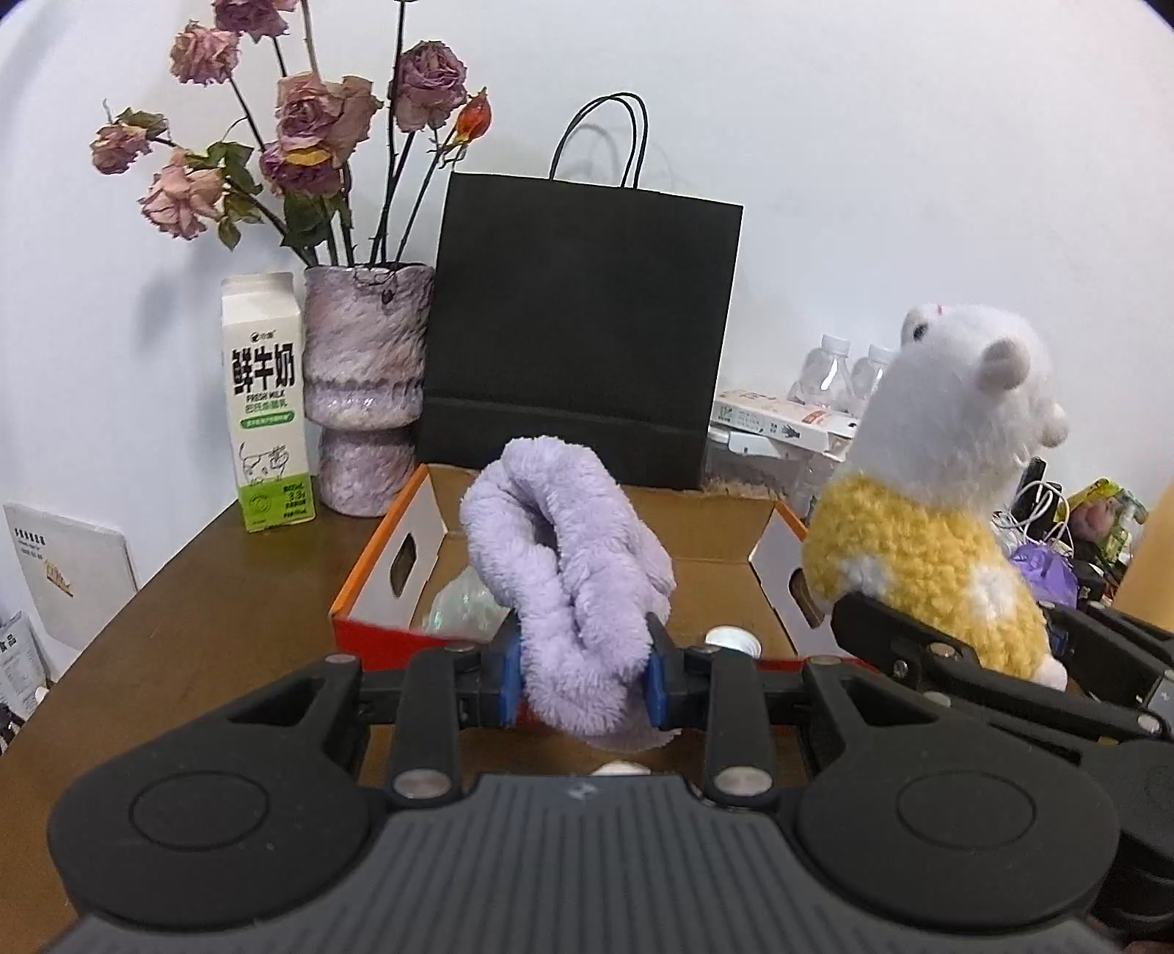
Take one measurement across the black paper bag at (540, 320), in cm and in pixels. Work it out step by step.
Actual span ~ 24.7 cm
Endpoints: (432, 306), (721, 345)
Span in pixels = sqrt((721 - 432)**2 + (345 - 306)**2) = 292 px
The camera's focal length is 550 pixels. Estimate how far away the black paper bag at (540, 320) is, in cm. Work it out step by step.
Distance from the camera = focal length * actual span / span in pixels = 550 * 24.7 / 292 = 46.5 cm
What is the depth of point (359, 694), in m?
0.090
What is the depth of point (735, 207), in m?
0.393
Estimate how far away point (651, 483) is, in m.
0.492
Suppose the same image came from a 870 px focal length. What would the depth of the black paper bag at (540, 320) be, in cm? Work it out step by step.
Distance from the camera = focal length * actual span / span in pixels = 870 * 24.7 / 292 = 73.6 cm
